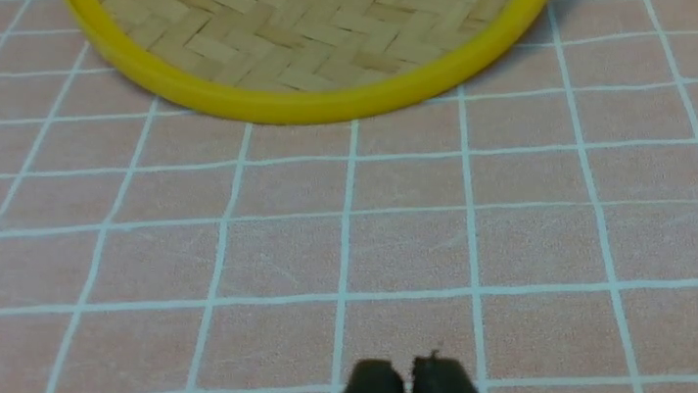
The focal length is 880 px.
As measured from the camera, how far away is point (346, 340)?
30.2 cm

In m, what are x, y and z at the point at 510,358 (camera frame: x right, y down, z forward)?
(0.053, 0.053, 0.289)

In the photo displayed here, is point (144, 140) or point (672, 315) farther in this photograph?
point (144, 140)

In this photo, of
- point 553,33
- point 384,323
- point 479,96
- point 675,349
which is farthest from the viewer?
point 553,33

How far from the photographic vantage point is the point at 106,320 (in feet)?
1.053

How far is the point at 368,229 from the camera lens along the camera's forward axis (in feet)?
1.120

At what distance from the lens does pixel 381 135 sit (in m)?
0.385

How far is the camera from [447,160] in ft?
1.205

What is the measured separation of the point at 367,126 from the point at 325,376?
135mm

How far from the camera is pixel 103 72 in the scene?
446mm

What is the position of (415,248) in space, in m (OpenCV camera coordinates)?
(0.025, 0.020, 0.331)

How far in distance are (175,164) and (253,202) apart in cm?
4.6

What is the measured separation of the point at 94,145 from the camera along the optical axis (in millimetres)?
400

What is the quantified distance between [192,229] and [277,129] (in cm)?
6.8

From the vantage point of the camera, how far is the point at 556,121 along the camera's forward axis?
14.90 inches

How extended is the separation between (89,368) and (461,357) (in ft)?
0.416

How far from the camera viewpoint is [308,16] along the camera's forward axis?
1.459 ft

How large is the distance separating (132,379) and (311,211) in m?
0.096

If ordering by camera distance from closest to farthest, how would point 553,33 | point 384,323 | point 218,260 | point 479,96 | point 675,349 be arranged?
point 675,349
point 384,323
point 218,260
point 479,96
point 553,33

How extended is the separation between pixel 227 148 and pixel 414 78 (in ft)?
0.291

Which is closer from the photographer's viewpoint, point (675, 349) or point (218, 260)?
point (675, 349)

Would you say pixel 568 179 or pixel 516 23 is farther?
pixel 516 23

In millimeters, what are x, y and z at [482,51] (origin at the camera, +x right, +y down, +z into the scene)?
(61, -66, 403)
